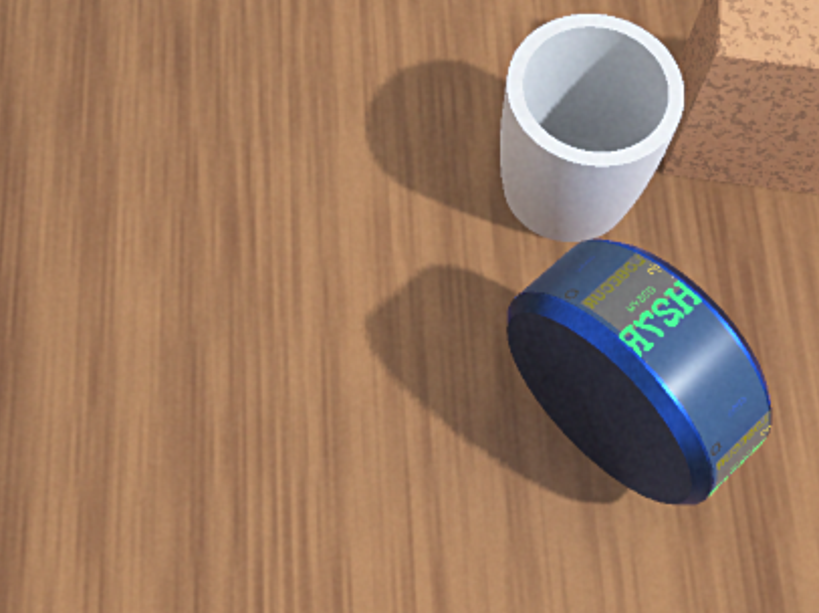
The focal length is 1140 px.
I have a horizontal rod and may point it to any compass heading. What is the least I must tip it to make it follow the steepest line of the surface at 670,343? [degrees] 7
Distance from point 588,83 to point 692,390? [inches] 5.6
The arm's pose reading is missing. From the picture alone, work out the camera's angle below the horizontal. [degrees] 67
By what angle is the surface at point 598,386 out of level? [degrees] 90
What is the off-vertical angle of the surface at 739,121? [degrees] 0
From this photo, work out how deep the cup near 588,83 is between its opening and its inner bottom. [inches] 2.3
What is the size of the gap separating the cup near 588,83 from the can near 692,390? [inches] 0.9
